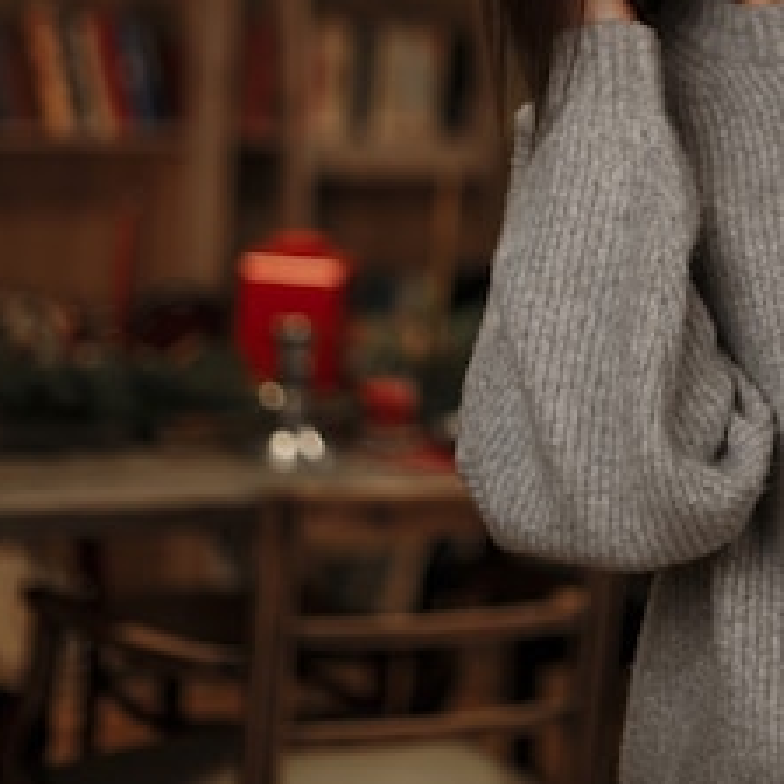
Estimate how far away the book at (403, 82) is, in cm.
551.6
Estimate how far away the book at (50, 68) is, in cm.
515.2
